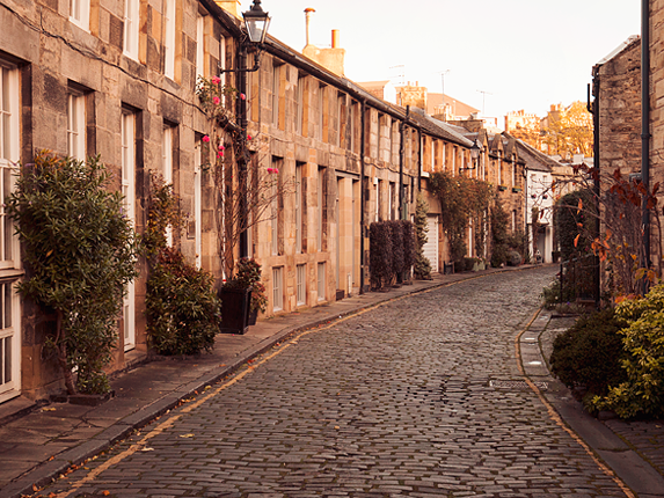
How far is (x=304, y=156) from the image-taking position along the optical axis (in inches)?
891

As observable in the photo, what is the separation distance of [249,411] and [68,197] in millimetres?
2903

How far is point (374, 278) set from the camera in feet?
97.7

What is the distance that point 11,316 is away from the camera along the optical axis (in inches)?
350

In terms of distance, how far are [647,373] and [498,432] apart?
160cm

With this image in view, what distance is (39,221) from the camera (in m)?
8.76

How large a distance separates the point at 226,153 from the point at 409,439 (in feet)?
34.0

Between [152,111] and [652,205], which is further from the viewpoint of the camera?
[152,111]

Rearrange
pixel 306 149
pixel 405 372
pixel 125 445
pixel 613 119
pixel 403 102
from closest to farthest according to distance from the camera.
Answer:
pixel 125 445 < pixel 405 372 < pixel 613 119 < pixel 306 149 < pixel 403 102

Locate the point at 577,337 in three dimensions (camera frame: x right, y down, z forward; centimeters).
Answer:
(265, 96, 983)

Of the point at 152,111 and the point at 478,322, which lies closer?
the point at 152,111

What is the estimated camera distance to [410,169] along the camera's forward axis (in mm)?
35831

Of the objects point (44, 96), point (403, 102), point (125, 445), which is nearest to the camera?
point (125, 445)

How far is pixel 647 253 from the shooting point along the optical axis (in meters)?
11.9

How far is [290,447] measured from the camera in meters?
7.80

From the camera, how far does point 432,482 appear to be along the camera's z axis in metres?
6.77

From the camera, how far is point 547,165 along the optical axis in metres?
59.8

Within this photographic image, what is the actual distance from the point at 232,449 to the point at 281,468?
0.75m

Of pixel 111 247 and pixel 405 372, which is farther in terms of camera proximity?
pixel 405 372

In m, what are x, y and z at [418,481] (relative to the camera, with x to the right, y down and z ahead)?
(0.66, 1.76, 6.80)

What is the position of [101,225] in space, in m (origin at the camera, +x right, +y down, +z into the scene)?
(-2.34, -0.24, 9.01)

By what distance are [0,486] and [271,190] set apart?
1419cm

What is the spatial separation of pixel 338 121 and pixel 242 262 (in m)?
10.2
